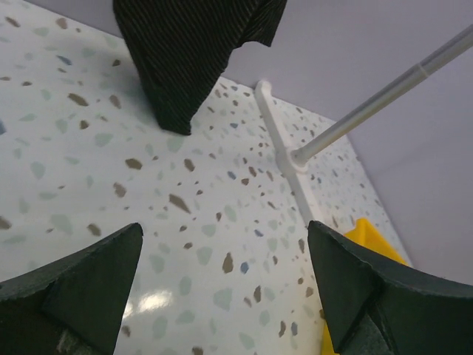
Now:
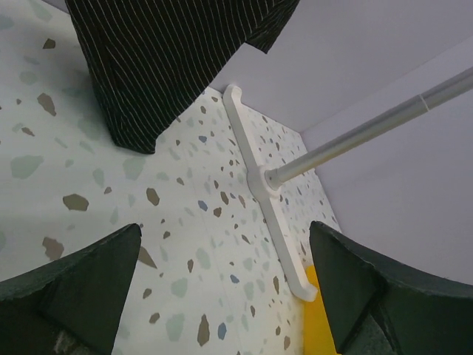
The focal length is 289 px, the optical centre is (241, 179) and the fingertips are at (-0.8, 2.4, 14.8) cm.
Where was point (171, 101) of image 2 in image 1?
[195, 91]
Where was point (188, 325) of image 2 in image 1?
[215, 257]
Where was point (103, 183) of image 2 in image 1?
[152, 153]
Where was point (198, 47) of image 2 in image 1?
[207, 48]
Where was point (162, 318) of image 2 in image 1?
[194, 247]
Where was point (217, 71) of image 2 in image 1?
[224, 64]
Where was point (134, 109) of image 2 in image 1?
[169, 99]
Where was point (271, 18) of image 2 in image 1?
[263, 17]
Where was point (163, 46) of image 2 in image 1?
[183, 50]
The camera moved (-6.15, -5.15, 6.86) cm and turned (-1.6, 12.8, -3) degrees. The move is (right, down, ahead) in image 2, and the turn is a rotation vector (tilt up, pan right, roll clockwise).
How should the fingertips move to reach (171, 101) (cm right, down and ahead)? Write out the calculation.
Match in image 1: (195, 91)
Lens distortion: small
Corrected for the turn = (195, 91) rotated by (1.6, -12.8, 3) degrees = (130, 72)
Shift in x = 130 - 171 = -41 px
Pixels from centre = 130 - 241 = -111 px
Depth = (focal length * move right - pixels from centre * move ahead) / shift = (289 * (-6.15) - (-111) * 6.86) / (-41) = (-1777.35 - (-761.46)) / (-41) = -1015.89 / (-41) = 24.8 cm
Right of the camera = (x - centre x) * depth / focal length = (171 - 241) * 24.8 / 289 = -6.0 cm
Down from the camera = (y - centre y) * depth / focal length = (101 - 179) * 24.8 / 289 = -6.7 cm
Offset = (right, down, depth) - fingertips = (-6.0, -6.7, 24.8) - (-0.8, 2.4, 14.8) = (-5.2, -9.1, 10.0) cm
Between the fingers? no
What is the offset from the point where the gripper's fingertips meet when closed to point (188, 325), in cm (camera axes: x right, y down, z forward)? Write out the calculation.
Match in image 1: (215, 257)
Lens distortion: small
Corrected for the turn = (215, 257) rotated by (1.6, -12.8, 3) degrees = (144, 249)
Shift in y = 249 - 325 = -76 px
Pixels from centre = 249 - 179 = 70 px
Depth = (focal length * move down - pixels from centre * move ahead) / shift = (289 * (-5.15) - 70 * 6.86) / (-76) = (-1488.35 - 480.2) / (-76) = -1968.55 / (-76) = 25.9 cm
Right of the camera = (x - centre x) * depth / focal length = (188 - 241) * 25.9 / 289 = -4.7 cm
Down from the camera = (y - centre y) * depth / focal length = (325 - 179) * 25.9 / 289 = 13.1 cm
Offset = (right, down, depth) - fingertips = (-4.7, 13.1, 25.9) - (-0.8, 2.4, 14.8) = (-3.9, 10.7, 11.1) cm
Between the fingers? no
